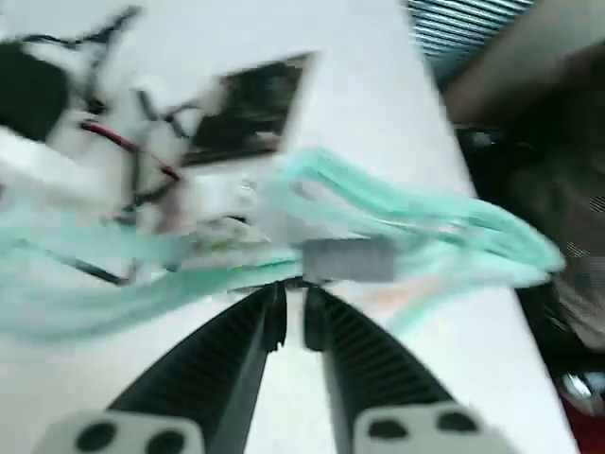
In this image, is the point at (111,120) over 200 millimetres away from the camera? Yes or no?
yes
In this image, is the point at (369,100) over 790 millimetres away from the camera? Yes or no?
no
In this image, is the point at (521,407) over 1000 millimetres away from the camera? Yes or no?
no
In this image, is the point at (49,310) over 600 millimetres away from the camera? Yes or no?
no
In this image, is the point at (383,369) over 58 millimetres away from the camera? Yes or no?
yes
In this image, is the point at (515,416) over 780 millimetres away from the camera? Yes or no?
no
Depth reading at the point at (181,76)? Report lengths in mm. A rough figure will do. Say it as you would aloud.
three hundred seventy-four millimetres
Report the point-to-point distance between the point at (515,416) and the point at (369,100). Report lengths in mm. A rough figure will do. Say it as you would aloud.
three hundred seventy-four millimetres
